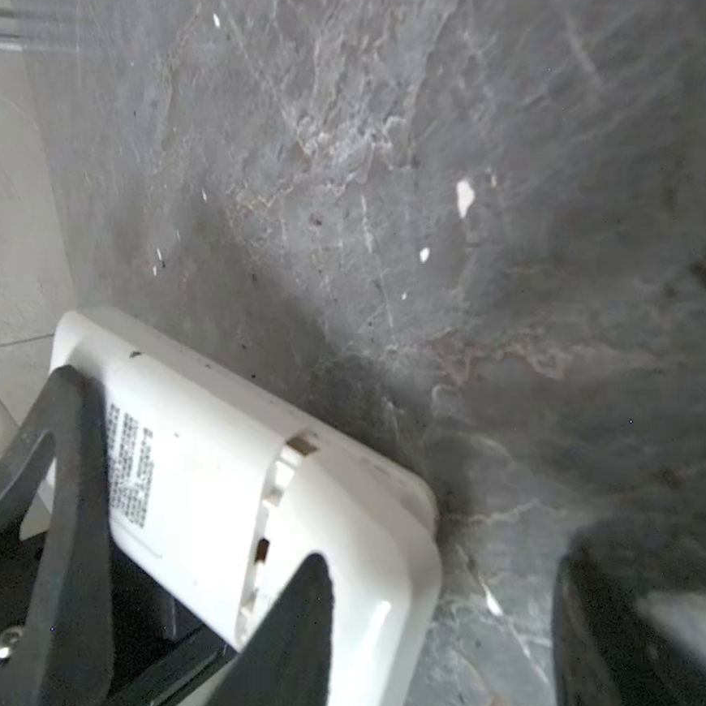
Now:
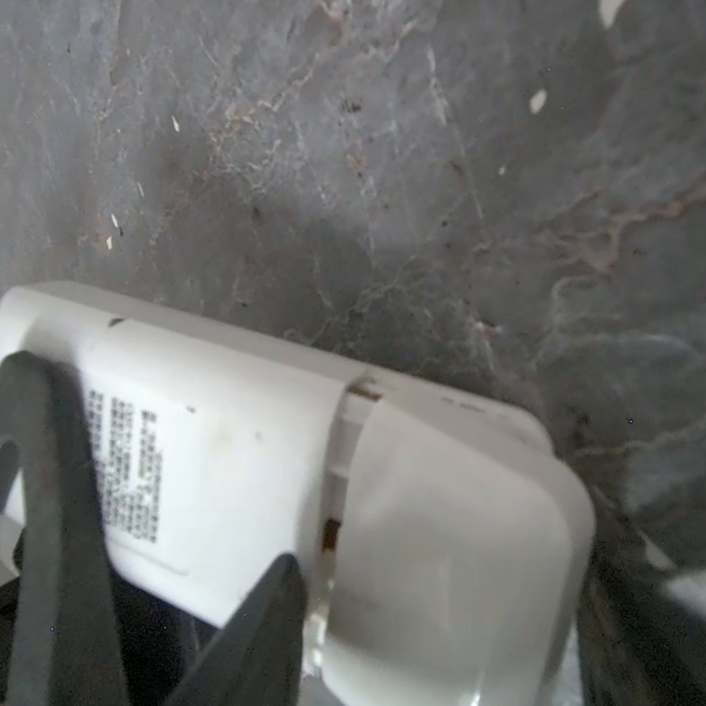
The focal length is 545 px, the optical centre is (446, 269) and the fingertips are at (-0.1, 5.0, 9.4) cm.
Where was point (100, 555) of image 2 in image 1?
[103, 529]
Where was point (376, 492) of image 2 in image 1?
[295, 526]
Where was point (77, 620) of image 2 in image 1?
[80, 576]
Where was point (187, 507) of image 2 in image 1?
[166, 508]
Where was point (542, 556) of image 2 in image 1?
[392, 590]
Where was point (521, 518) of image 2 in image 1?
[384, 567]
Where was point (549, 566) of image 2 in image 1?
[396, 598]
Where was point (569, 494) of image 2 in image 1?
[420, 554]
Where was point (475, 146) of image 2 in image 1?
[389, 274]
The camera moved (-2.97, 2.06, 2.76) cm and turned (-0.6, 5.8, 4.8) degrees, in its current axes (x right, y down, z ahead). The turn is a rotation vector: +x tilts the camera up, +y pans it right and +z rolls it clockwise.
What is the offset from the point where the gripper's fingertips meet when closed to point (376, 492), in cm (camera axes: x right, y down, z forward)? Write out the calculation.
Match in image 1: (295, 526)
Lens distortion: small
Without the rotation = (295, 526) rotated by (0.6, -5.8, -4.8) degrees = (257, 542)
Parallax in x = 257 − 376 = -119 px
Pixels from centre = 257 − 446 = -189 px
Depth = (focal length × move right − pixels from centre × move ahead) / parallax = (545 × (-2.97) − (-189) × 2.76) / (-119) = (-1618.65 − (-521.64)) / (-119) = -1097.01 / (-119) = 9.2 cm
Right of the camera ≈ -1.2 cm
Down from the camera ≈ 3.5 cm
Offset = (right, down, depth) − fingertips = (-1.2, 3.5, 9.2) − (-0.1, 5.0, 9.4) = (-1.1, -1.5, -0.2) cm
If I closed now, would that point be between the fingertips? maybe
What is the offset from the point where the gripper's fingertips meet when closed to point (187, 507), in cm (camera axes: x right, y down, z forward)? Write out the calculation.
Match in image 1: (166, 508)
Lens distortion: small
Without the rotation = (166, 508) rotated by (0.6, -5.8, -4.8) degrees = (116, 541)
Parallax in x = 116 − 187 = -71 px
Pixels from centre = 116 − 446 = -330 px
Depth = (focal length × move right − pixels from centre × move ahead) / parallax = (545 × (-2.97) − (-330) × 2.76) / (-71) = (-1618.65 − (-910.8)) / (-71) = -707.85 / (-71) = 10.0 cm
Right of the camera ≈ -4.7 cm
Down from the camera ≈ 4.1 cm
Offset = (right, down, depth) − fingertips = (-4.7, 4.1, 10.0) − (-0.1, 5.0, 9.4) = (-4.6, -0.9, 0.6) cm
If I closed now, would that point be between the fingertips? maybe
